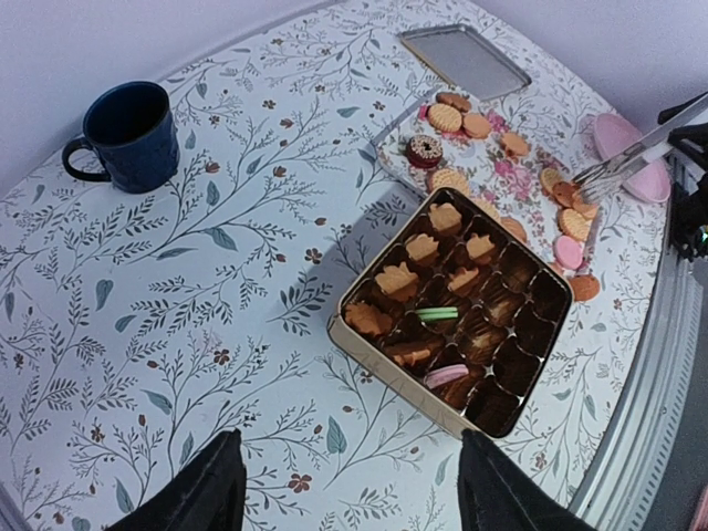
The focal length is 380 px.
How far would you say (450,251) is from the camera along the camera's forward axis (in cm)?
33.8

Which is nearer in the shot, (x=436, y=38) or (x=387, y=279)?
(x=387, y=279)

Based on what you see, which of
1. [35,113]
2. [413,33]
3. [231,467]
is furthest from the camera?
[413,33]

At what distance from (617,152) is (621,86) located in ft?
0.720

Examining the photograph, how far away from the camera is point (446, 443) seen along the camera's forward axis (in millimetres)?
308

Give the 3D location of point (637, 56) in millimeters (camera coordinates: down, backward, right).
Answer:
(-422, -546, 595)

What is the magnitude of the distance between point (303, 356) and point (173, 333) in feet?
0.389

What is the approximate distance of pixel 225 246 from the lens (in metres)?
0.348

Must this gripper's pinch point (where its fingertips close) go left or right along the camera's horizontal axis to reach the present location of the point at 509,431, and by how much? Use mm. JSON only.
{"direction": "right", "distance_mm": 128}

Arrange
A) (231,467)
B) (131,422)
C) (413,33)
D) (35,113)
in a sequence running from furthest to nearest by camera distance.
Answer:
(413,33), (35,113), (131,422), (231,467)

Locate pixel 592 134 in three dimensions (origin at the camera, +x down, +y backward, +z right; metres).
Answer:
(-0.227, -0.557, 0.434)

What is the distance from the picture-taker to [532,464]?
310 millimetres

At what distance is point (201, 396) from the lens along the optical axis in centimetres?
28.9

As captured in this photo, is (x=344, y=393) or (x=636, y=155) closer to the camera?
(x=344, y=393)

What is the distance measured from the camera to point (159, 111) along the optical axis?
0.330 metres

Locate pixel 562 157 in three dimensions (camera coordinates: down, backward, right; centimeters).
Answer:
(-15.8, -50.4, 32.6)

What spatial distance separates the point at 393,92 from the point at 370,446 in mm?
435

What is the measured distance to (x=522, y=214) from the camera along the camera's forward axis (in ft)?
1.413

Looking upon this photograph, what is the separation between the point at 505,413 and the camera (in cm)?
28.4

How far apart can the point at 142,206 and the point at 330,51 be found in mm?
350

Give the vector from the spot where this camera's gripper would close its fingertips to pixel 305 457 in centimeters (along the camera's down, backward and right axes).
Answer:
(11.2, -19.1, -3.8)

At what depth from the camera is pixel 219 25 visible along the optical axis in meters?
0.454

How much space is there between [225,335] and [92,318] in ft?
0.437

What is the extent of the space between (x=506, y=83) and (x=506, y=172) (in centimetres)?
21.9

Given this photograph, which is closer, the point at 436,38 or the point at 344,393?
the point at 344,393

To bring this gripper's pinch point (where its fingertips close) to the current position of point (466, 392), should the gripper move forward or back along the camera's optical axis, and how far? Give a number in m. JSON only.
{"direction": "forward", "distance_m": 0.194}

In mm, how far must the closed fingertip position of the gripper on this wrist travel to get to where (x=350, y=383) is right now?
230
